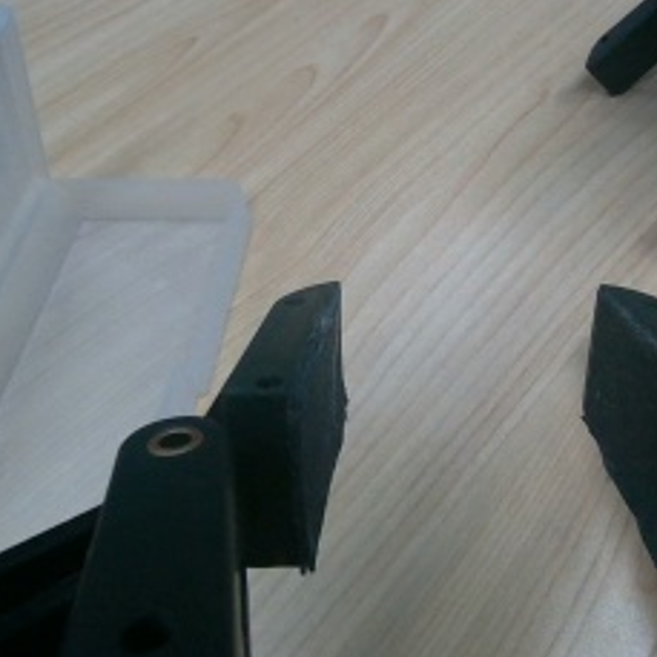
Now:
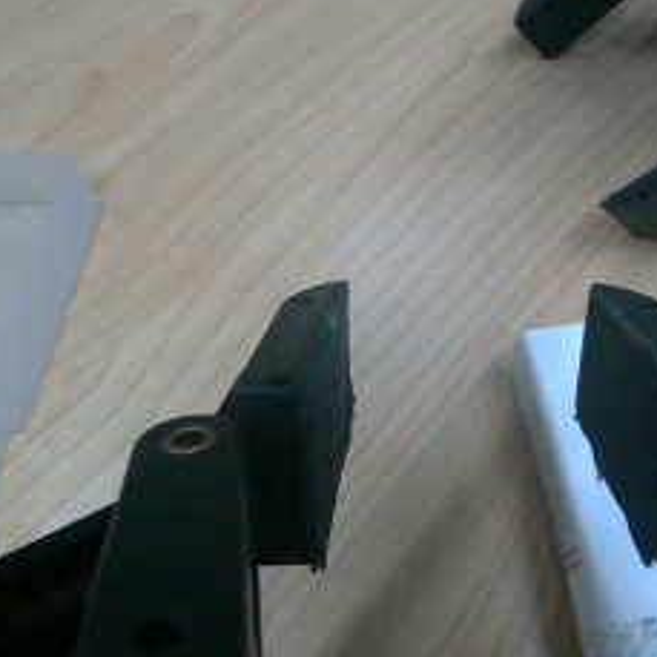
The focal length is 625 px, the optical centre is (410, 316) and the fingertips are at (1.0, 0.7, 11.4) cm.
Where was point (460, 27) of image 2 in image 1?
[537, 70]
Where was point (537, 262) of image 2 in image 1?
[614, 262]
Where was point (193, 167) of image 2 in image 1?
[323, 190]
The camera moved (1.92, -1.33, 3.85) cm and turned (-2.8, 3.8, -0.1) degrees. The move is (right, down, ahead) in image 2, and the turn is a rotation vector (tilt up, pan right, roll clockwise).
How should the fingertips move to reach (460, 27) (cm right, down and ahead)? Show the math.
Same point in image 1: (537, 70)
Lens distortion: small
With the camera's turn undone = (537, 70) rotated by (2.8, -3.8, 0.1) degrees = (497, 37)
Disparity in x = 497 - 460 = 37 px
Pixels from centre = 497 - 410 = 87 px
Depth = (focal length · move right - pixels from centre · move ahead) / disparity = (625 · 1.92 - 87 · 3.85) / 37 = (1200 - 334.95) / 37 = 865.05 / 37 = 23.4 cm
Right of the camera = (x - centre x) · depth / focal length = (460 - 410) · 23.4 / 625 = 1.9 cm
Down from the camera = (y - centre y) · depth / focal length = (27 - 316) · 23.4 / 625 = -10.8 cm
Offset = (right, down, depth) - fingertips = (1.9, -10.8, 23.4) - (1.0, 0.7, 11.4) = (0.9, -11.5, 12.0) cm
Would the fingertips close on that exact spot? no
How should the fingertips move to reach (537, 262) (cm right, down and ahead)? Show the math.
Same point in image 1: (614, 262)
Lens distortion: small
With the camera's turn undone = (614, 262) rotated by (2.8, -3.8, 0.1) degrees = (570, 233)
Disparity in x = 570 - 537 = 33 px
Pixels from centre = 570 - 410 = 160 px
Depth = (focal length · move right - pixels from centre · move ahead) / disparity = (625 · 1.92 - 160 · 3.85) / 33 = (1200 - 616) / 33 = 584 / 33 = 17.7 cm
Right of the camera = (x - centre x) · depth / focal length = (537 - 410) · 17.7 / 625 = 3.6 cm
Down from the camera = (y - centre y) · depth / focal length = (262 - 316) · 17.7 / 625 = -1.5 cm
Offset = (right, down, depth) - fingertips = (3.6, -1.5, 17.7) - (1.0, 0.7, 11.4) = (2.6, -2.2, 6.3) cm
Would the fingertips close on that exact spot? no
